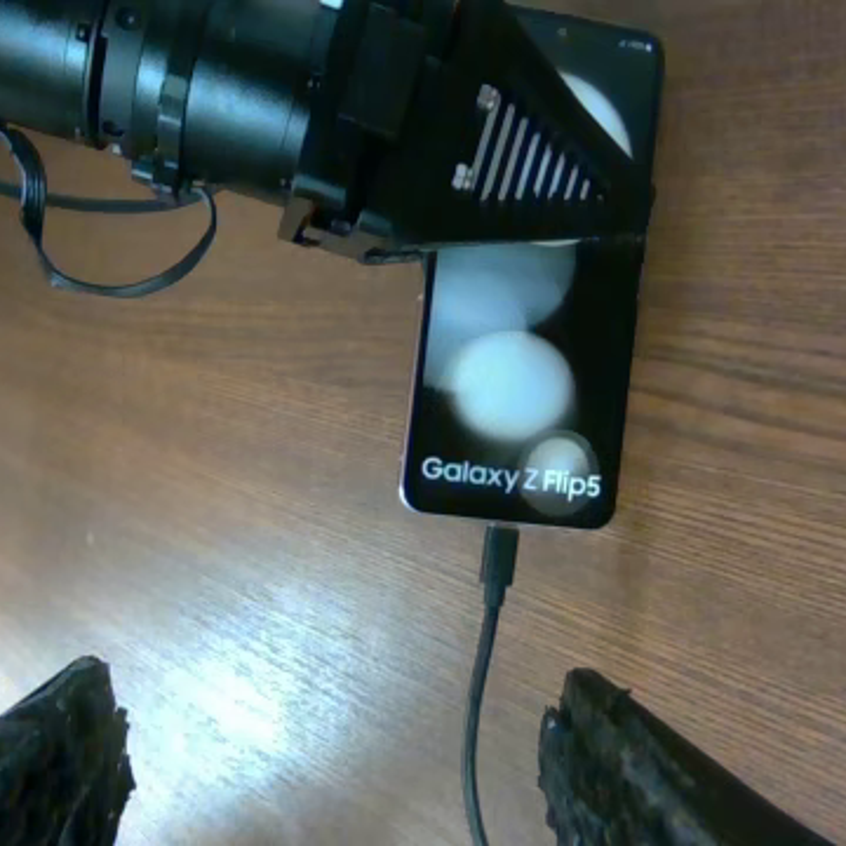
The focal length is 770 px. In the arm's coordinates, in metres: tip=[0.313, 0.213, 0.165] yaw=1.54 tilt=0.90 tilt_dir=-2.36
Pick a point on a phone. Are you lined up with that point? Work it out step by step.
Phone: at (527, 320)
Going straight down, the gripper lands at: (742, 604)
Offset right in the image ≈ -0.044 m
Offset up in the image ≈ 0.085 m
Image right, in the arm's axes = (cos(yaw), sin(yaw)) = (cos(1.54), sin(1.54)) = (0.031, 1.000)
Image up, in the arm's axes = (-sin(yaw), cos(yaw)) = (-1.000, 0.031)
Move = offset right × image right + offset up × image up = -0.044 × (0.031, 1.000) + 0.085 × (-1.000, 0.031) = (-0.086, -0.041) m
New position = tip + move = (0.313, 0.213) + (-0.086, -0.041) = (0.227, 0.172) m
Distance to move = √((-0.086)² + (-0.041)²) = 0.095 m
Lined up (within 0.02 m)? 0.095 ≥ 0.02, so no
